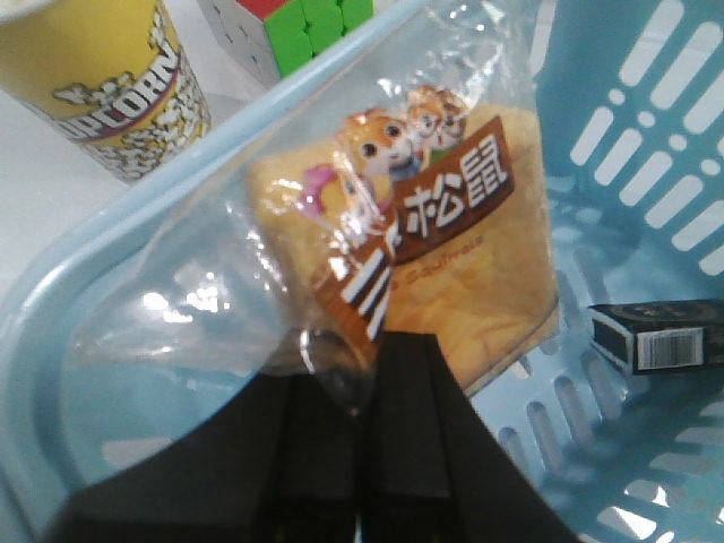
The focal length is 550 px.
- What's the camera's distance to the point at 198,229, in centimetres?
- It's about 13.4 cm away.
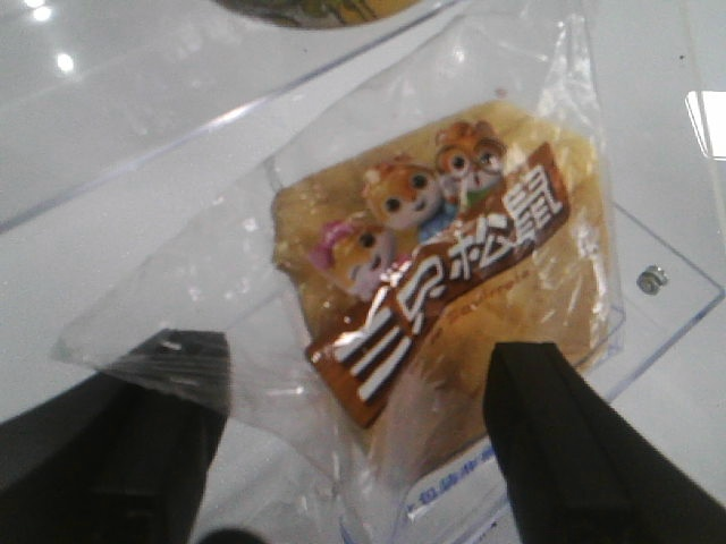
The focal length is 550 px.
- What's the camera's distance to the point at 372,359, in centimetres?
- It's about 10.8 cm away.
